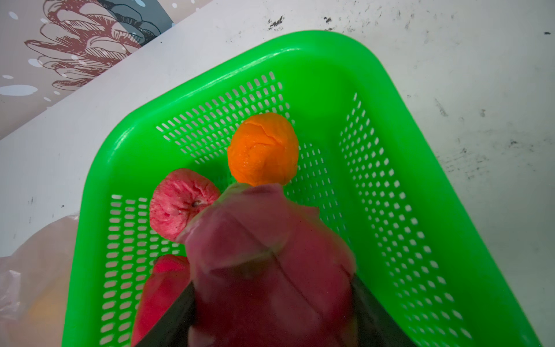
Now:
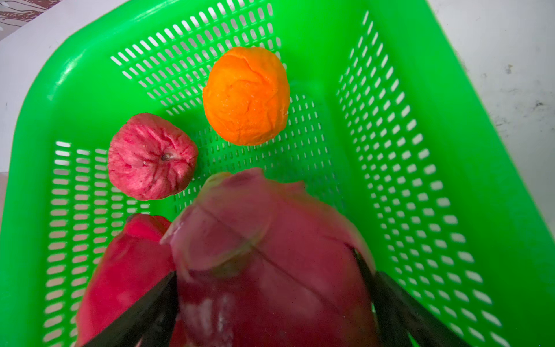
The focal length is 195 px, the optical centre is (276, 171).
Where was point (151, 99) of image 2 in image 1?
[184, 153]
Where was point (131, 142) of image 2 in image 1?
[170, 195]
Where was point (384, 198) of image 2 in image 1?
[386, 237]
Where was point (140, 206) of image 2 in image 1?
[171, 245]
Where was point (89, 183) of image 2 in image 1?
[134, 227]
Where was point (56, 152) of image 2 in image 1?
[111, 203]
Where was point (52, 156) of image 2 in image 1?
[108, 207]
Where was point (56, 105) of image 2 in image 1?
[113, 167]
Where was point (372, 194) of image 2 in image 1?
[375, 233]
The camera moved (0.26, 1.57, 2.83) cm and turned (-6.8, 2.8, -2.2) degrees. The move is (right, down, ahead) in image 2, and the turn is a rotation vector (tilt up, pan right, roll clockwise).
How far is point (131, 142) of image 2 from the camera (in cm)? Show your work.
Same point in image 1: (170, 195)
Lens distortion: small
Corrected for the turn = (170, 195) rotated by (6.8, -2.8, 2.2) degrees = (158, 168)
Parallax in x = 158 - 131 = 27 px
Pixels from centre = 158 - 276 = -118 px
Depth = (focal length * move right - pixels from centre * move ahead) / parallax = (195 * 0.26 - (-118) * 2.83) / 27 = (50.7 - (-333.94)) / 27 = 384.64 / 27 = 14.2 cm
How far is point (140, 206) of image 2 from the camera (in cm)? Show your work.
Same point in image 1: (171, 245)
Lens distortion: small
Corrected for the turn = (171, 245) rotated by (6.8, -2.8, 2.2) degrees = (160, 217)
Parallax in x = 160 - 140 = 20 px
Pixels from centre = 160 - 276 = -116 px
Depth = (focal length * move right - pixels from centre * move ahead) / parallax = (195 * 0.26 - (-116) * 2.83) / 20 = (50.7 - (-328.28)) / 20 = 378.98 / 20 = 18.9 cm
